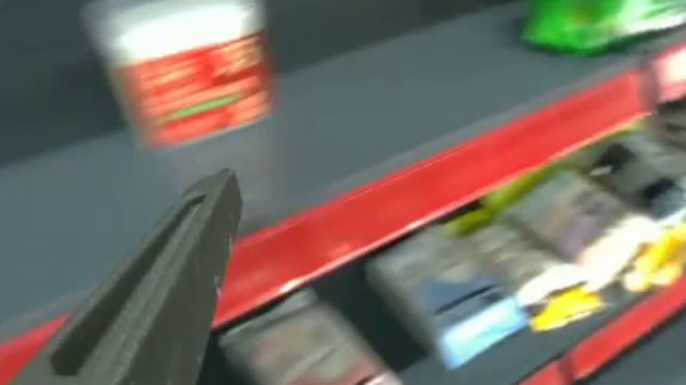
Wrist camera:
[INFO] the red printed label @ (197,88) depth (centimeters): 38.2
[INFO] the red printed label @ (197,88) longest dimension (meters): 0.087
